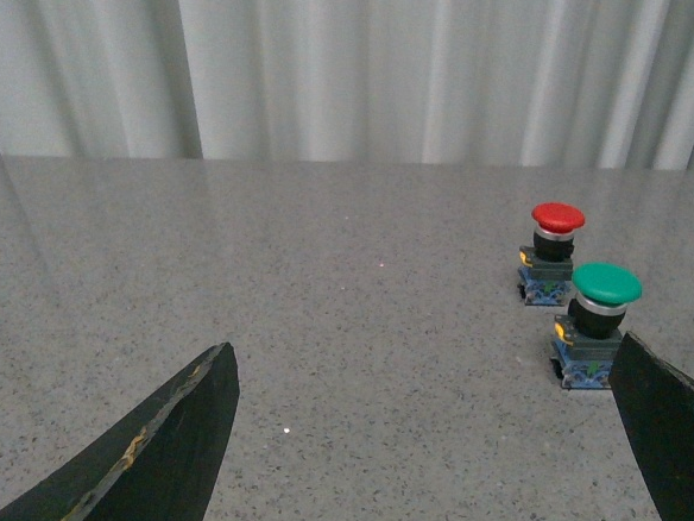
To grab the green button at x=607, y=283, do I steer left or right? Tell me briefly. Right!
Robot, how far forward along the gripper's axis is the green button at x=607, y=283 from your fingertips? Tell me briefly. Estimated 15.1 cm.
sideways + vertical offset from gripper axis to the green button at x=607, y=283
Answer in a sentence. It's 12.7 cm to the right and 8.2 cm down in the gripper's frame.
